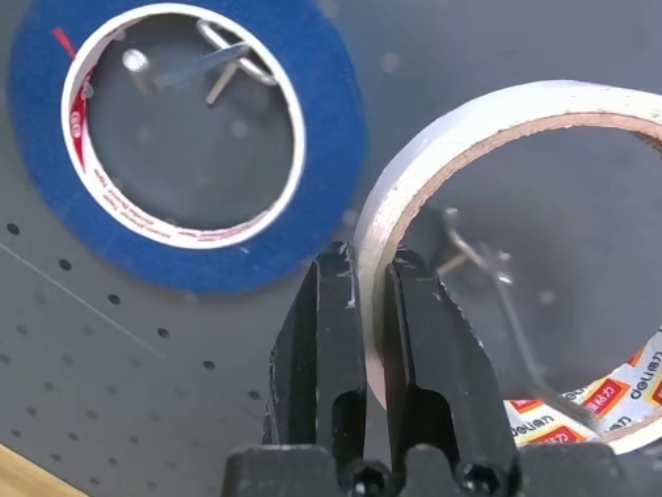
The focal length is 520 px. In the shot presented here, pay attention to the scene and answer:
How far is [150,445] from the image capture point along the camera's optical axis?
0.829ft

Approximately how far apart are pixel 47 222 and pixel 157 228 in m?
0.053

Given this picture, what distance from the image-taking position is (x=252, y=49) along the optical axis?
0.152 m

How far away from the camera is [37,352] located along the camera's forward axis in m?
0.234

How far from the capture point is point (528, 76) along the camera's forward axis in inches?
6.04

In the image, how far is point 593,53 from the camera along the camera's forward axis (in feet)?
0.486

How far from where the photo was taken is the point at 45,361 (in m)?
0.236

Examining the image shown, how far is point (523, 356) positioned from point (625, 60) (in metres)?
0.109

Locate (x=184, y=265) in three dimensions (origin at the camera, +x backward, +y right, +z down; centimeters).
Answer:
(-18.6, -5.3, 0.6)

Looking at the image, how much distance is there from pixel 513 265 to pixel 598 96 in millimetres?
96

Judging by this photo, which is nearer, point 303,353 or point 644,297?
point 303,353

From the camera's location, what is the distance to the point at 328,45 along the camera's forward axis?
149mm

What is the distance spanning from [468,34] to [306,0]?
49 mm

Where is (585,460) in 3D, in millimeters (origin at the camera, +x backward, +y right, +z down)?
(-63, 31, 26)

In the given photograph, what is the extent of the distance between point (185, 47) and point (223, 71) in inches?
0.55

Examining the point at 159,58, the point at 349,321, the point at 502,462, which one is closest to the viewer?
the point at 502,462

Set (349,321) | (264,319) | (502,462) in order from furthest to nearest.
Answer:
1. (264,319)
2. (349,321)
3. (502,462)

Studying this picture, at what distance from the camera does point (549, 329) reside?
0.193m

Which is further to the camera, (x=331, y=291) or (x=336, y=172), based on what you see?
(x=336, y=172)

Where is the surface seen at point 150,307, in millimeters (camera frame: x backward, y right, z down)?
(-213, -75, 24)

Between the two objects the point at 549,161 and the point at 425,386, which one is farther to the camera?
the point at 549,161

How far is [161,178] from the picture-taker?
0.595ft

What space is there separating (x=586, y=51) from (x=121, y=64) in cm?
14.3
